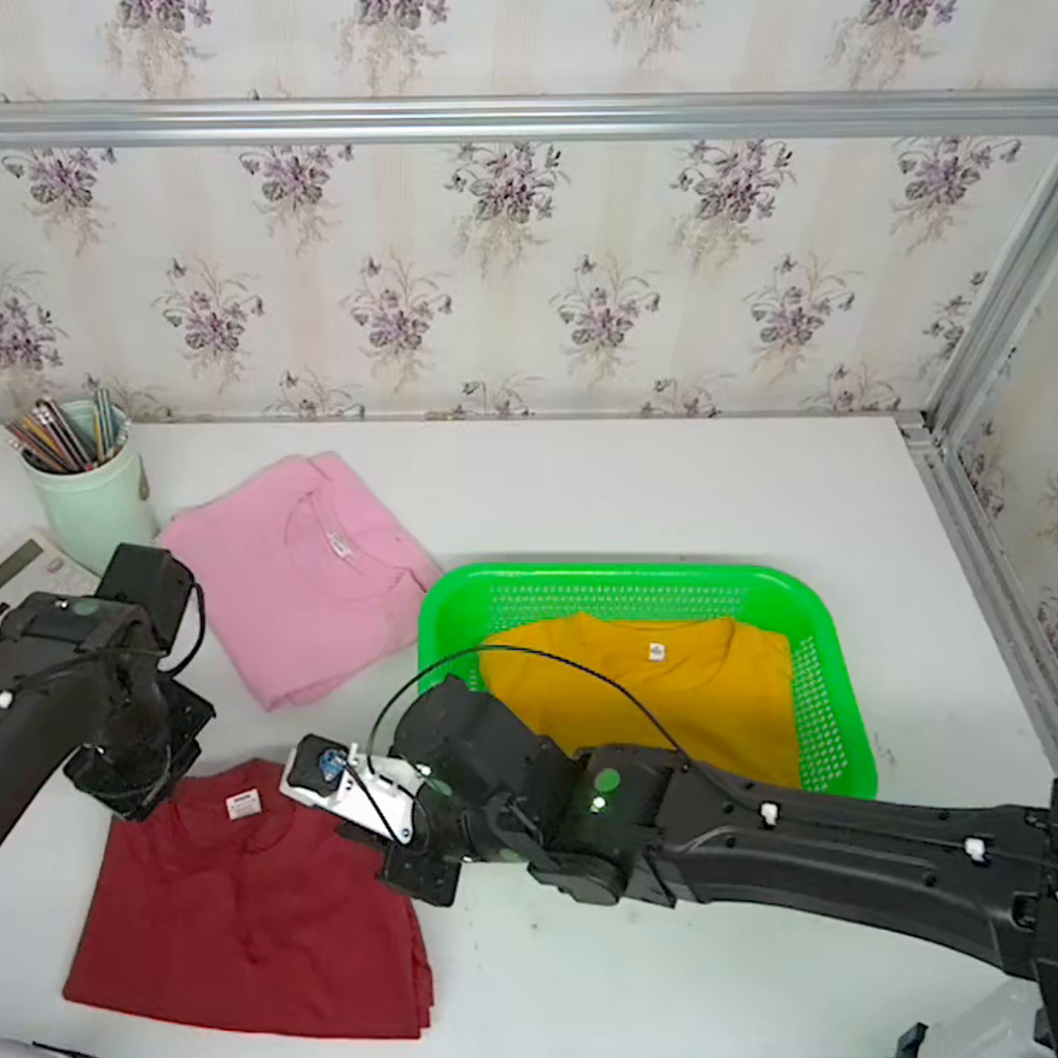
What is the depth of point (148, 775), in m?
0.752
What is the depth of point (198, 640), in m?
0.752
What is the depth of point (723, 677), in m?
0.968
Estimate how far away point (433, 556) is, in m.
1.102
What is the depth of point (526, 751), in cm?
60.8
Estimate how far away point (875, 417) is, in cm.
125.4
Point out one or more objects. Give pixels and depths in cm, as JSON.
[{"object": "coloured pencils bunch", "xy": [50, 440], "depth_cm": 102.5}]
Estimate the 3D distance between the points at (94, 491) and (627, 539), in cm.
55.2
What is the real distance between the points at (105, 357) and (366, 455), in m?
0.323
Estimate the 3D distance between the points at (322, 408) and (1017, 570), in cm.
81.1
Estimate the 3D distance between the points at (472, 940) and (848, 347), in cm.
79.0
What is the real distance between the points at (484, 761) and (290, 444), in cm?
74.2
